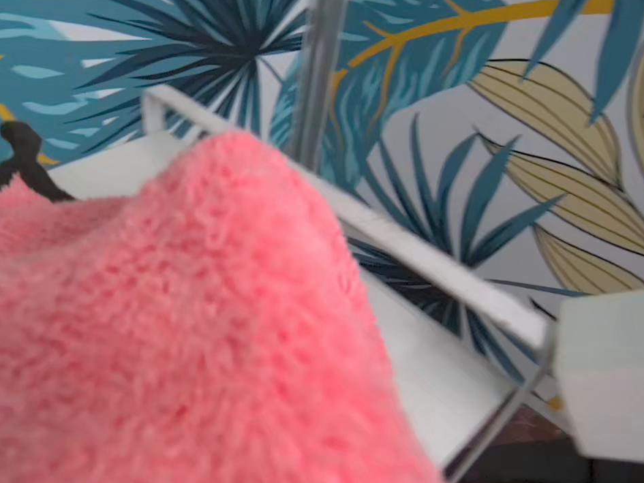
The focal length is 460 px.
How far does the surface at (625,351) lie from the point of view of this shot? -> 12.5 centimeters
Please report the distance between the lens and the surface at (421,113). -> 63.0 centimeters
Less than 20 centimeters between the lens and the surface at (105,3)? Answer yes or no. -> no
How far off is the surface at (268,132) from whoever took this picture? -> 68.2 centimeters
